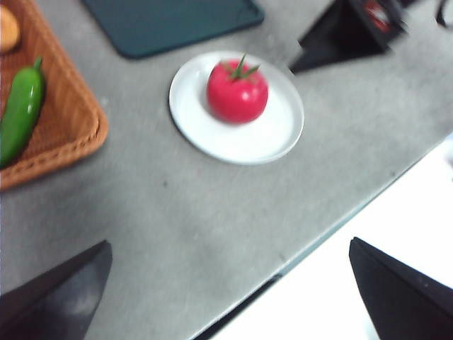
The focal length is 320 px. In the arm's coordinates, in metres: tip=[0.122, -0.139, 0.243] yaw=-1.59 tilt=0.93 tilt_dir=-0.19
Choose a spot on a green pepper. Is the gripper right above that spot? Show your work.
Green pepper: at (21, 115)
Spot straight below the gripper: (184, 322)
Offset right in the picture ≈ -0.185 m
Offset up in the picture ≈ 0.186 m
Picture right, in the arm's axes = (cos(yaw), sin(yaw)) = (cos(-1.59), sin(-1.59)) = (-0.019, -1.000)
Picture up, in the arm's axes = (-sin(yaw), cos(yaw)) = (1.000, -0.019)
Move = offset right * picture right + offset up * picture up = -0.185 * (-0.019, -1.000) + 0.186 * (1.000, -0.019) = (0.190, 0.181) m
Target = tip + move = (0.122, -0.139) + (0.190, 0.181) = (0.312, 0.042) m
Length of the move = sqrt(0.190^2 + 0.181^2) = 0.262 m
Lined up (within 0.02 m)? 0.262 >= 0.02, so no
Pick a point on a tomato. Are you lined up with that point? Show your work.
Tomato: at (236, 88)
Spot straight below the gripper: (184, 322)
Offset right in the picture ≈ 0.039 m
Offset up in the picture ≈ 0.247 m
Picture right, in the arm's axes = (cos(yaw), sin(yaw)) = (cos(-1.59), sin(-1.59)) = (-0.019, -1.000)
Picture up, in the arm's axes = (-sin(yaw), cos(yaw)) = (1.000, -0.019)
Move = offset right * picture right + offset up * picture up = 0.039 * (-0.019, -1.000) + 0.247 * (1.000, -0.019) = (0.246, -0.044) m
Target = tip + move = (0.122, -0.139) + (0.246, -0.044) = (0.368, -0.183) m
Length of the move = sqrt(0.246^2 + (-0.044)^2) = 0.250 m
Lined up (within 0.02 m)? 0.250 >= 0.02, so no
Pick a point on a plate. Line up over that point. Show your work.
Plate: at (257, 142)
Spot straight below the gripper: (184, 322)
Offset right in the picture ≈ 0.080 m
Offset up in the picture ≈ 0.218 m
Picture right, in the arm's axes = (cos(yaw), sin(yaw)) = (cos(-1.59), sin(-1.59)) = (-0.019, -1.000)
Picture up, in the arm's axes = (-sin(yaw), cos(yaw)) = (1.000, -0.019)
Move = offset right * picture right + offset up * picture up = 0.080 * (-0.019, -1.000) + 0.218 * (1.000, -0.019) = (0.216, -0.084) m
Target = tip + move = (0.122, -0.139) + (0.216, -0.084) = (0.338, -0.223) m
Length of the move = sqrt(0.216^2 + (-0.084)^2) = 0.232 m
Already lined up (within 0.02 m)? 0.232 >= 0.02, so no
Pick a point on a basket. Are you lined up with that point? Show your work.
Basket: at (71, 129)
Spot straight below the gripper: (184, 322)
Offset right in the picture ≈ -0.140 m
Offset up in the picture ≈ 0.187 m
Picture right, in the arm's axes = (cos(yaw), sin(yaw)) = (cos(-1.59), sin(-1.59)) = (-0.019, -1.000)
Picture up, in the arm's axes = (-sin(yaw), cos(yaw)) = (1.000, -0.019)
Move = offset right * picture right + offset up * picture up = -0.140 * (-0.019, -1.000) + 0.187 * (1.000, -0.019) = (0.190, 0.136) m
Target = tip + move = (0.122, -0.139) + (0.190, 0.136) = (0.312, -0.003) m
Length of the move = sqrt(0.190^2 + 0.136^2) = 0.234 m
Lined up (within 0.02 m)? 0.234 >= 0.02, so no
